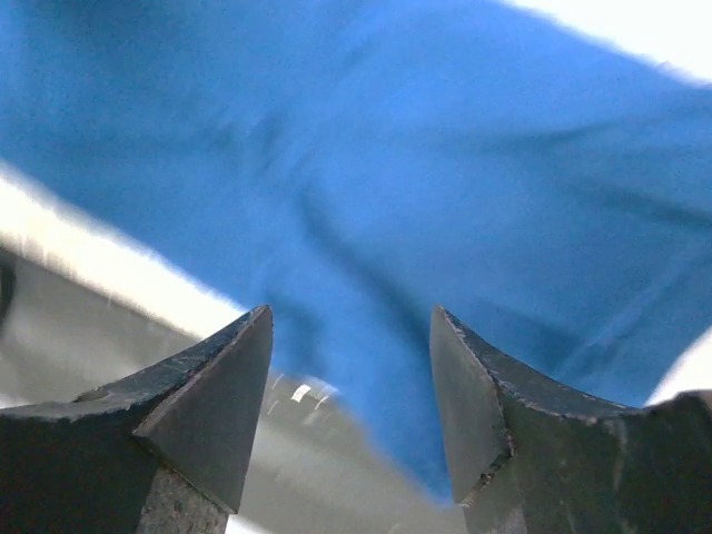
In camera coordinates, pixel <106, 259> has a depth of 10.7 inches.
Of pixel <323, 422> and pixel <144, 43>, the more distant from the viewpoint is pixel <323, 422>.
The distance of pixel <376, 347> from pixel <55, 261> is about 8.6 inches.
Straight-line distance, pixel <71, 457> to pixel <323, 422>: 8.7 inches.
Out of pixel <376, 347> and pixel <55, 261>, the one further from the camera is pixel <55, 261>.
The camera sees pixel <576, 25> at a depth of 7.0 inches.
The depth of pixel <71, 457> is 2.0 inches.
